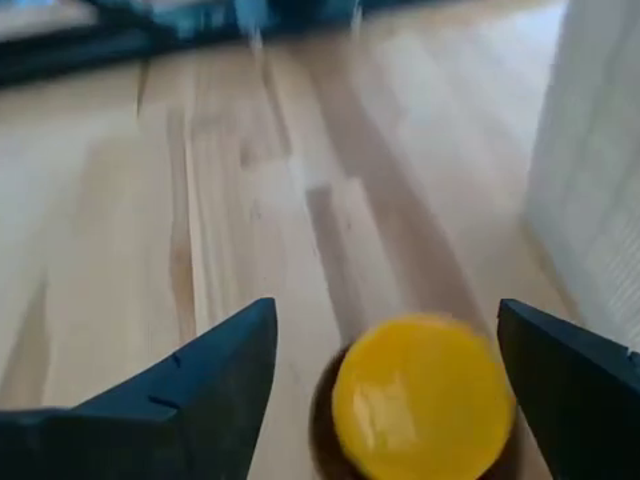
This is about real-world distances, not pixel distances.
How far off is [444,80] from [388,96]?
5.6cm

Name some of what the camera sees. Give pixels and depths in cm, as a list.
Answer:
- yellow cap [424, 392]: 11.3 cm

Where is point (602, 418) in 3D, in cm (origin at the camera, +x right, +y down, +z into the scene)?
(4.5, 2.9, 6.6)

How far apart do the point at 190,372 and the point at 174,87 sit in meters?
0.426

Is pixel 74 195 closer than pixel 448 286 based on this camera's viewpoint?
No

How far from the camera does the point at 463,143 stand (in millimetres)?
348

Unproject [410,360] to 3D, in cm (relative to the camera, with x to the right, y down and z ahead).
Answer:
(2.5, 3.3, 11.7)

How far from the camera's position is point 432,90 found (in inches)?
15.40

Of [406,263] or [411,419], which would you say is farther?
[406,263]

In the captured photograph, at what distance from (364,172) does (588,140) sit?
0.576ft

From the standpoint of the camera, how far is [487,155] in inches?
13.29

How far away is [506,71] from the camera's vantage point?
39.4 centimetres

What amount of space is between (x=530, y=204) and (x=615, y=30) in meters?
0.135

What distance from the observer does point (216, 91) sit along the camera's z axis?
42.9 centimetres

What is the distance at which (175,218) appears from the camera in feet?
1.119

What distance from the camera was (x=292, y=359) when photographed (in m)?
0.264

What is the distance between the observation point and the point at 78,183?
37.7 cm

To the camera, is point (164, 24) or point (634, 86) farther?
point (164, 24)
